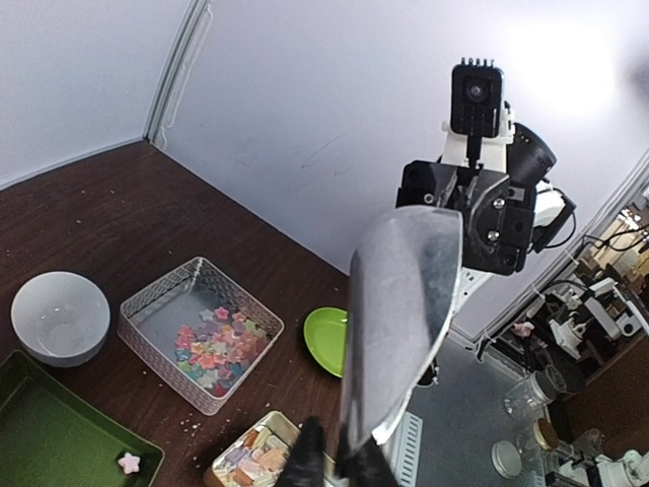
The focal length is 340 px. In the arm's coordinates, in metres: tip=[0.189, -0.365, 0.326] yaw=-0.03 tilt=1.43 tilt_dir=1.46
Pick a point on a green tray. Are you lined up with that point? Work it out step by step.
Green tray: pixel (77, 454)
Where the gripper would land, going straight down: (336, 431)
Offset right in the image ≈ -0.132 m
Offset up in the image ≈ 0.038 m (measured in the arm's xy plane; from this camera angle, the point appears below the landing spot)
Image right, in the arm's axes = (cos(yaw), sin(yaw)) = (cos(-0.03), sin(-0.03)) = (1.000, -0.030)
Image up, in the arm's axes = (-sin(yaw), cos(yaw)) = (0.030, 1.000)
Move = offset right × image right + offset up × image up = -0.132 × (1.000, -0.030) + 0.038 × (0.030, 1.000) = (-0.131, 0.042) m
Goal = tip + move = (0.189, -0.365) + (-0.131, 0.042) = (0.058, -0.323) m
Distance to move = √((-0.131)² + 0.042²) = 0.138 m
Lined up (within 0.02 m)? 0.138 ≥ 0.02, so no
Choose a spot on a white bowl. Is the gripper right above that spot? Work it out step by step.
White bowl: pixel (59, 309)
Where the gripper would land, going straight down: (336, 431)
Offset right in the image ≈ -0.227 m
Offset up in the image ≈ 0.176 m
Image right, in the arm's axes = (cos(yaw), sin(yaw)) = (cos(-0.03), sin(-0.03)) = (1.000, -0.030)
Image up, in the arm's axes = (-sin(yaw), cos(yaw)) = (0.030, 1.000)
Move = offset right × image right + offset up × image up = -0.227 × (1.000, -0.030) + 0.176 × (0.030, 1.000) = (-0.222, 0.183) m
Goal = tip + move = (0.189, -0.365) + (-0.222, 0.183) = (-0.033, -0.182) m
Distance to move = √((-0.222)² + 0.183²) = 0.288 m
Lined up (within 0.02 m)? 0.288 ≥ 0.02, so no
